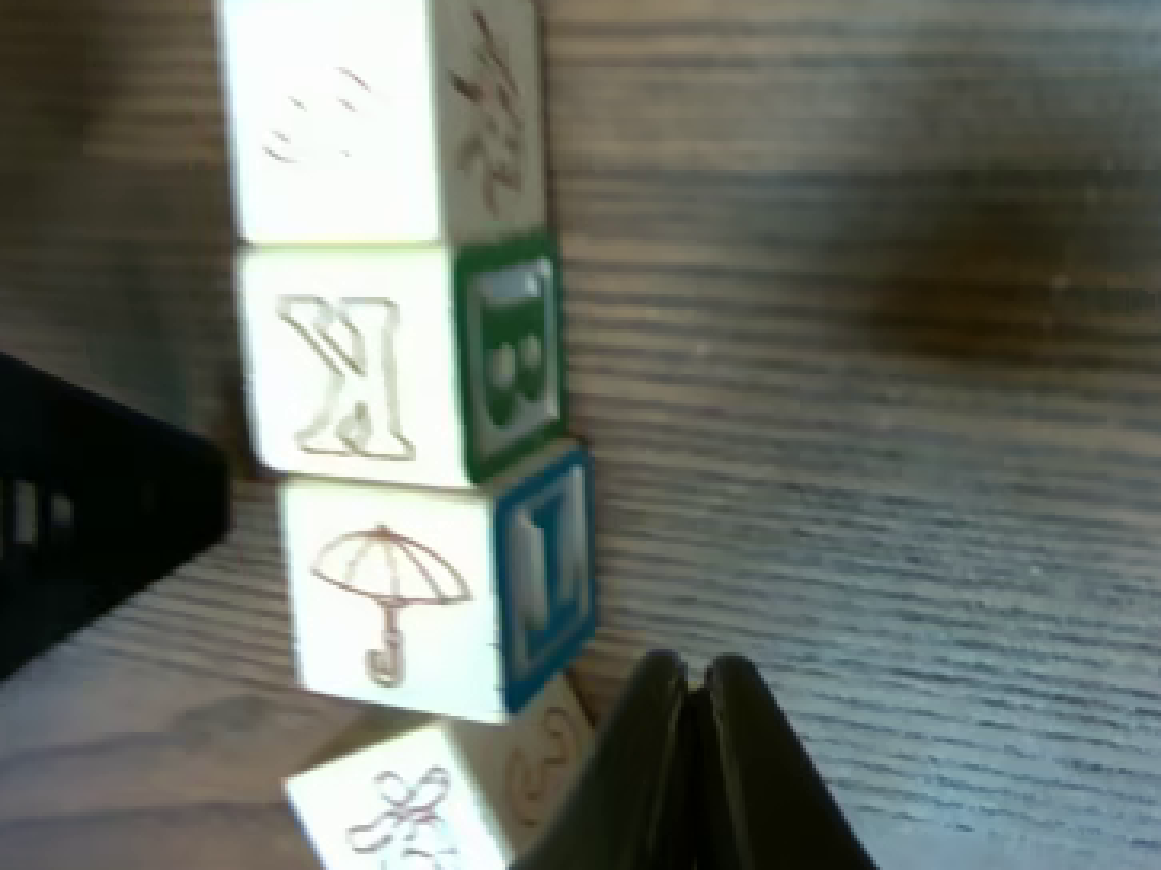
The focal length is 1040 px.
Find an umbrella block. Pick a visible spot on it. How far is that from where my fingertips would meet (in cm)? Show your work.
Where the fingertips would meet: pixel (685, 712), depth ≈ 9.5 cm
Umbrella block: pixel (436, 577), depth ≈ 12.7 cm
Forward = object depth - fingertip depth = 12.7 - 9.5 = 3.2 cm
Right of the fingertips ≈ -3.1 cm
Down from the fingertips ≈ -0.5 cm
Distance = √(forward² + right² + down²) = √(3.2² + (-3.1)² + (-0.5)²) = 4.5 cm
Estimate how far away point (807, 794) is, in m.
0.067
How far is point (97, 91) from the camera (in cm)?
16.9
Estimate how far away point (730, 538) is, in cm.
14.6
